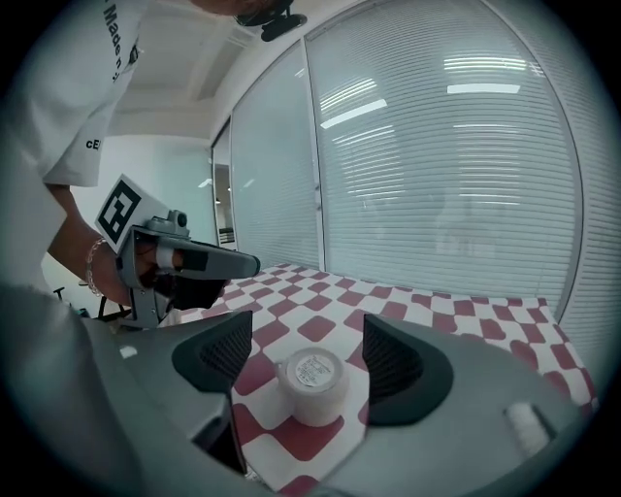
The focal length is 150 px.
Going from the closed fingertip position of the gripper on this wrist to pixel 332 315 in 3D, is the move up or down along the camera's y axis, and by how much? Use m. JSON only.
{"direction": "down", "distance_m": 0.135}

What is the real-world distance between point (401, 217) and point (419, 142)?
0.277m

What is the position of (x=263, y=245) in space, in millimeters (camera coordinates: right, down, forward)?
(-339, -5, 1081)

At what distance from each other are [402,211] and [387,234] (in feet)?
0.329

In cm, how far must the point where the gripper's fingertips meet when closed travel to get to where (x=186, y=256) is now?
11.3

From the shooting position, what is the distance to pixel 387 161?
45.9cm

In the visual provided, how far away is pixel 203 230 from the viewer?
1.974 metres

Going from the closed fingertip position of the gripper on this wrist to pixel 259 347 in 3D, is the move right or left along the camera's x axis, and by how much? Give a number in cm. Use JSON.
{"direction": "left", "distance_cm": 9.8}

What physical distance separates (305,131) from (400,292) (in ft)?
2.757

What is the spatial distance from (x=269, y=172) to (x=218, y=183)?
1710mm

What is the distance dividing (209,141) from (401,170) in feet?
8.972

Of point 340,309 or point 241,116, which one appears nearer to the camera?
point 340,309

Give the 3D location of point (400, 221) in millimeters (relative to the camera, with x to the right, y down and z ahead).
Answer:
(329, -86, 474)

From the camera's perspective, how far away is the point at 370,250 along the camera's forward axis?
0.569 metres

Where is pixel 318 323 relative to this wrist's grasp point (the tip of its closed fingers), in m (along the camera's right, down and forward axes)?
(0.033, 0.143, 0.237)

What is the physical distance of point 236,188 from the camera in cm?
127.8

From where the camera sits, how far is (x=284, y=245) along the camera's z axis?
0.905m

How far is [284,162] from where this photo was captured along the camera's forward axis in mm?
785

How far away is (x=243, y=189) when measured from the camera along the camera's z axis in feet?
3.868

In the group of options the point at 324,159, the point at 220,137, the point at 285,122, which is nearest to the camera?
the point at 324,159

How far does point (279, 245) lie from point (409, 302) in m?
0.768

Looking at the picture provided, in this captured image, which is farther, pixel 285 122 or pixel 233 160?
pixel 233 160

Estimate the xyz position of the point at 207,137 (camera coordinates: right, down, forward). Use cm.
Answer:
(-161.8, -173.5, 175.7)

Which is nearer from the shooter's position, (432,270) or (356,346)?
(356,346)

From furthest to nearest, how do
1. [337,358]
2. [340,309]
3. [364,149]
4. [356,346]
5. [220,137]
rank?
[220,137] → [364,149] → [340,309] → [356,346] → [337,358]

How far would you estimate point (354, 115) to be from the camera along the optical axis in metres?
0.488

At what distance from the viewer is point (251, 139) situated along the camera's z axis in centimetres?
98.6
